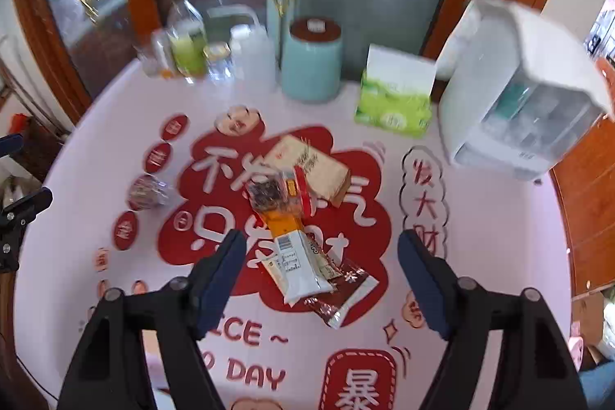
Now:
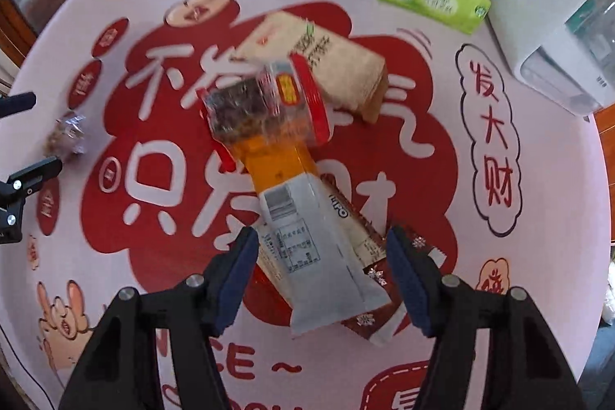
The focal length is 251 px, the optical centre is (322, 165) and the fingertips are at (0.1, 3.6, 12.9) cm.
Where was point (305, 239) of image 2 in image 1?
[295, 258]
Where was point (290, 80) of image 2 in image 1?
[293, 182]
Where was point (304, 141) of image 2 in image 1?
[299, 215]
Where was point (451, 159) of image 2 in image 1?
[387, 227]
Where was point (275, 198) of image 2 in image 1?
[282, 240]
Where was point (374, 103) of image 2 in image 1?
[339, 195]
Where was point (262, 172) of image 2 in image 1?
[276, 228]
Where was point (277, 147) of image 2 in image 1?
[285, 217]
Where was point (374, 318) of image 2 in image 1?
[331, 309]
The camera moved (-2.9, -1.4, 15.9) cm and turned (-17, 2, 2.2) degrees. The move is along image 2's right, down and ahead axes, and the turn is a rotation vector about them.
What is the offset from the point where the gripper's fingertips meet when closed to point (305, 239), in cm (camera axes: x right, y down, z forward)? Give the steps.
In image 1: (295, 258)
Lens distortion: too large to triangulate
Depth: about 12.4 cm
Right of the camera: about -0.9 cm
Down from the camera: about 3.8 cm
Offset = (right, down, depth) - fingertips = (-0.9, 3.8, 12.4) - (0.1, 3.6, 12.9) = (-1.0, 0.2, -0.5) cm
Between the fingers? yes
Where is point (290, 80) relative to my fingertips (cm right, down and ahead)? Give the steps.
In image 1: (293, 182)
Lens distortion: too large to triangulate
Depth: about 15.9 cm
Right of the camera: about -2.1 cm
Down from the camera: about -5.7 cm
Offset = (right, down, depth) - fingertips = (-2.1, -5.7, 15.9) - (0.1, 3.6, 12.9) = (-2.2, -9.3, 3.0) cm
Between the fingers? no
